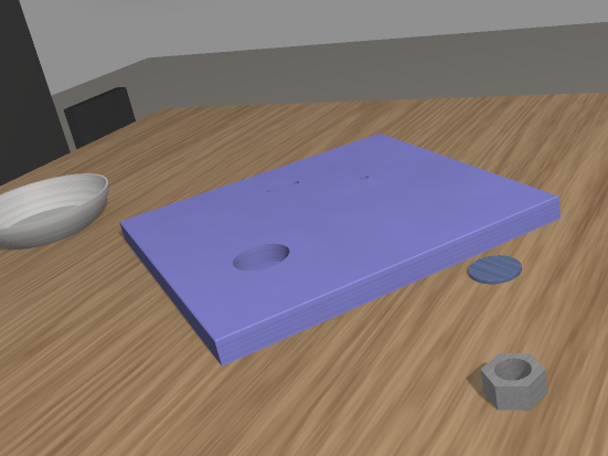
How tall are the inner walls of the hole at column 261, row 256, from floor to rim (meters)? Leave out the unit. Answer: 0.010
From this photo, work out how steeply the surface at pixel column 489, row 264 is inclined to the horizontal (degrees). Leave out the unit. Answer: 0
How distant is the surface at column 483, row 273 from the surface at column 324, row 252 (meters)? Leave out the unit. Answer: 0.078
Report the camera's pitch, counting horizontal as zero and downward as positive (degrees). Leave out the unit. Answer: 23
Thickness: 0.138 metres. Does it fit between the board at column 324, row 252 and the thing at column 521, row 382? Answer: no
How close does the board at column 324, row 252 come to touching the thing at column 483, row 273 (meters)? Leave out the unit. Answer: 0.007
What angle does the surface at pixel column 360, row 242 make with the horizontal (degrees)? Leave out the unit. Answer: 0
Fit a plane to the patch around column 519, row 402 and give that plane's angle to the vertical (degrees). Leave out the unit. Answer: 0
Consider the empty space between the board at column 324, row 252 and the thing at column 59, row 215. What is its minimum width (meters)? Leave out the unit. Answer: 0.033
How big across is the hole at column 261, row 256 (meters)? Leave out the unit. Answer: 0.029
